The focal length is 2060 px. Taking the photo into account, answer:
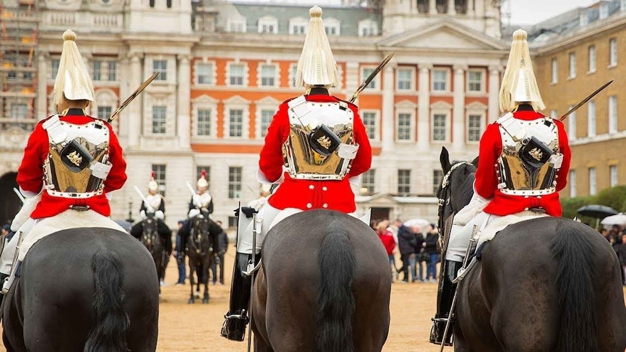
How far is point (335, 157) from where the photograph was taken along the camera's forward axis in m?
13.8

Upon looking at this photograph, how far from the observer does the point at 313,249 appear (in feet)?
38.1

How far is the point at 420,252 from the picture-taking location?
60.3 metres

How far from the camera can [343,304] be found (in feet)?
36.8

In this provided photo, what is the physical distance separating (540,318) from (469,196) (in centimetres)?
463

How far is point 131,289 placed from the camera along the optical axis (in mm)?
12000

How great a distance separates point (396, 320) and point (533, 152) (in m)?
21.5

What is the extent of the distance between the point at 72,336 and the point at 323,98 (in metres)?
3.10

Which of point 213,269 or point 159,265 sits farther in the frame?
point 213,269

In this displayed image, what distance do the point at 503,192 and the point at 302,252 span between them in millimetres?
2758

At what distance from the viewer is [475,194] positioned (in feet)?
49.1

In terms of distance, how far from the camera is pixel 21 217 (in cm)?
1411

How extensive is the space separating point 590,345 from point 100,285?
2772mm

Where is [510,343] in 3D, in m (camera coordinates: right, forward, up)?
(1.14, 11.98, -0.97)

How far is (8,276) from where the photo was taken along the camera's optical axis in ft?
45.2

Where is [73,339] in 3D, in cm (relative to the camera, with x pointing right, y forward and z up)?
(-137, 1176, -93)

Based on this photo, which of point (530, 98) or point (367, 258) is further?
point (530, 98)

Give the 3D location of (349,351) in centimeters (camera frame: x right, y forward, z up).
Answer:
(20, 1120, -95)

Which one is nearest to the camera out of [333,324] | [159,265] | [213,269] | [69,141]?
[333,324]

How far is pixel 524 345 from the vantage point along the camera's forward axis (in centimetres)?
1179

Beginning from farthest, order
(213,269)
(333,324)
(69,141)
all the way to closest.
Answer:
(213,269) > (69,141) > (333,324)

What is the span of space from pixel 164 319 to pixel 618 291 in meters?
23.6

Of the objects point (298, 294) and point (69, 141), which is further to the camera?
point (69, 141)
